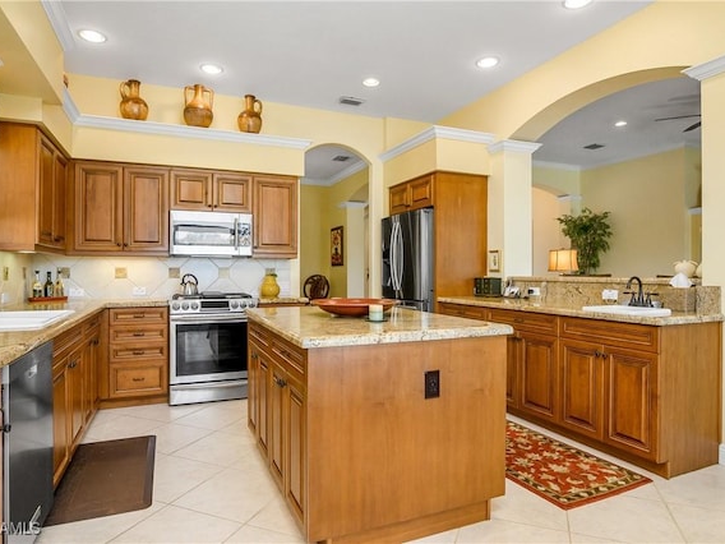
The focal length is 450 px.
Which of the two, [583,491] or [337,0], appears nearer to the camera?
[583,491]

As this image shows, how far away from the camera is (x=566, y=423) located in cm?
311

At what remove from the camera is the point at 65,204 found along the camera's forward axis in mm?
3979

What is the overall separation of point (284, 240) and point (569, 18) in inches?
125

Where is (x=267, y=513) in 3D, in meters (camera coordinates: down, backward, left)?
(1.17, -2.18, 0.46)

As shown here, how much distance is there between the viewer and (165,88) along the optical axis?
4569mm

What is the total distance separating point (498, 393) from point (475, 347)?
10.4 inches

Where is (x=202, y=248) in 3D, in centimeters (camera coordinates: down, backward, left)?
(-23, -443, 158)

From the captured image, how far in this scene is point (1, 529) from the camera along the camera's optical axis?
5.00ft

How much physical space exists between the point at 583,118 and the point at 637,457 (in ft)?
13.5

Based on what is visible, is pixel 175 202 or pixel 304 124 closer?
pixel 175 202

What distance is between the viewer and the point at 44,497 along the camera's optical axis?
1992mm

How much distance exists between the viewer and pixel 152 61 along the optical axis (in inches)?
158

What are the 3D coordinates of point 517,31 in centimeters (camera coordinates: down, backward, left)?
(-187, -351, -120)

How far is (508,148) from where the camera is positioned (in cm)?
457

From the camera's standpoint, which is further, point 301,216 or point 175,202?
point 301,216

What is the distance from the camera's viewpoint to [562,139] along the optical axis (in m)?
6.28

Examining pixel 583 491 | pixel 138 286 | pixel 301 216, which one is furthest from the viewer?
pixel 301 216

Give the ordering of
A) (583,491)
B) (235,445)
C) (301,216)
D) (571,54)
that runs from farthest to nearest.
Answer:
(301,216)
(571,54)
(235,445)
(583,491)

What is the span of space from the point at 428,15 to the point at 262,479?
3.31 metres

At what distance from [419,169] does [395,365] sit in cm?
329

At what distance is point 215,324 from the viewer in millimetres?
4109

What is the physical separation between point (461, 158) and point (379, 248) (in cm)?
148
